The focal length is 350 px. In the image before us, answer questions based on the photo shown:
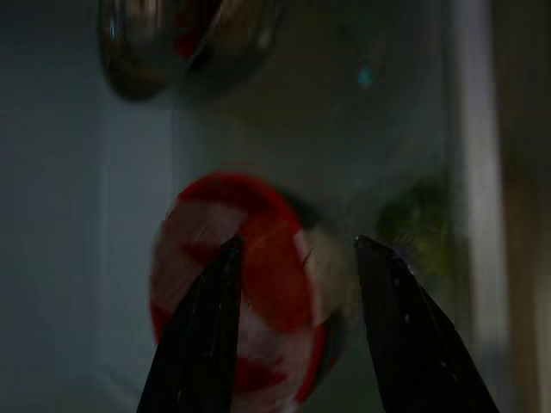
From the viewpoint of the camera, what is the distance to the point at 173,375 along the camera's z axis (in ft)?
0.213

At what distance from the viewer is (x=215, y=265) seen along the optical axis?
3.63 inches

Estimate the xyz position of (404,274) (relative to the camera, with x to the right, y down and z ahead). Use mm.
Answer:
(31, 16, 82)

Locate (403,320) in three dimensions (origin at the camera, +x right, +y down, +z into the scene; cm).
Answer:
(2.8, 2.5, 7.5)

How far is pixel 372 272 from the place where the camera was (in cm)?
9.4

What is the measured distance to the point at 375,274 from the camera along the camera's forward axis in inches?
3.59

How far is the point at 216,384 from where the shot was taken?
7.3 cm

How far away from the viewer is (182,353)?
68 millimetres

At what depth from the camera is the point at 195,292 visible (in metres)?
0.083

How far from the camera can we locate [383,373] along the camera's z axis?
8.2 centimetres

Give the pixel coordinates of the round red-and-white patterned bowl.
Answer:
(242, 284)
